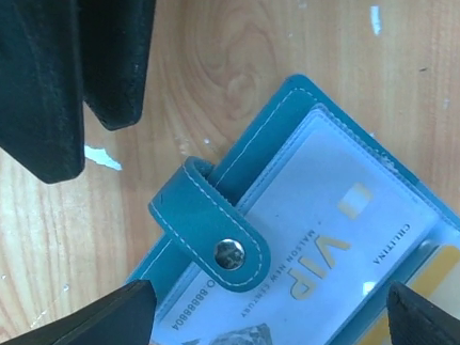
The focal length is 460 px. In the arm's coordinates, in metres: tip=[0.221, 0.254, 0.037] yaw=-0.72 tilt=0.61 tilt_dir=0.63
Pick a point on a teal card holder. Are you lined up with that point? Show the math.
Teal card holder: at (217, 262)
Going straight down, the gripper lands at: (263, 281)
Error right in the picture ~ -0.015 m
Error up in the picture ~ 0.013 m
Picture right, in the arm's axes = (cos(yaw), sin(yaw)) = (cos(-0.72), sin(-0.72)) = (0.752, -0.659)
Picture up, in the arm's axes = (-sin(yaw), cos(yaw)) = (0.659, 0.752)
Move = error right * picture right + error up * picture up = -0.015 * (0.752, -0.659) + 0.013 * (0.659, 0.752) = (-0.003, 0.020) m
Goal = tip + move = (0.221, 0.254) + (-0.003, 0.020) = (0.218, 0.274) m
Distance to move = sqrt((-0.003)**2 + 0.020**2) = 0.02022 m
Lined up (within 0.02 m)? 0.02022 >= 0.02, so no
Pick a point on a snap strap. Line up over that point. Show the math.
Snap strap: at (199, 217)
Going straight down, the gripper lands at: (263, 281)
Error right in the picture ~ -0.020 m
Error up in the picture ~ 0.026 m
Picture right, in the arm's axes = (cos(yaw), sin(yaw)) = (cos(-0.72), sin(-0.72)) = (0.752, -0.659)
Picture up, in the arm's axes = (-sin(yaw), cos(yaw)) = (0.659, 0.752)
Move = error right * picture right + error up * picture up = -0.020 * (0.752, -0.659) + 0.026 * (0.659, 0.752) = (0.002, 0.033) m
Goal = tip + move = (0.221, 0.254) + (0.002, 0.033) = (0.223, 0.287) m
Distance to move = sqrt(0.002**2 + 0.033**2) = 0.033 m
Lined up before the move (within 0.02 m)? 0.033 >= 0.02, so no
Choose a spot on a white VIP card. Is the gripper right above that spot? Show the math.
White VIP card: at (339, 219)
Going straight down, the gripper lands at: (263, 281)
Error right in the picture ~ 0.026 m
Error up in the picture ~ 0.020 m
Picture right, in the arm's axes = (cos(yaw), sin(yaw)) = (cos(-0.72), sin(-0.72)) = (0.752, -0.659)
Picture up, in the arm's axes = (-sin(yaw), cos(yaw)) = (0.659, 0.752)
Move = error right * picture right + error up * picture up = 0.026 * (0.752, -0.659) + 0.020 * (0.659, 0.752) = (0.033, -0.002) m
Goal = tip + move = (0.221, 0.254) + (0.033, -0.002) = (0.254, 0.252) m
Distance to move = sqrt(0.033**2 + (-0.002)**2) = 0.033 m
Lined up (within 0.02 m)? 0.033 >= 0.02, so no
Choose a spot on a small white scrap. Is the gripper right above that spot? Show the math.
Small white scrap: at (97, 155)
Going straight down, the gripper lands at: (263, 281)
Error right in the picture ~ -0.053 m
Error up in the picture ~ 0.042 m
Picture right, in the arm's axes = (cos(yaw), sin(yaw)) = (cos(-0.72), sin(-0.72)) = (0.752, -0.659)
Picture up, in the arm's axes = (-sin(yaw), cos(yaw)) = (0.659, 0.752)
Move = error right * picture right + error up * picture up = -0.053 * (0.752, -0.659) + 0.042 * (0.659, 0.752) = (-0.012, 0.067) m
Goal = tip + move = (0.221, 0.254) + (-0.012, 0.067) = (0.209, 0.321) m
Distance to move = sqrt((-0.012)**2 + 0.067**2) = 0.068 m
Lined up (within 0.02 m)? 0.068 >= 0.02, so no
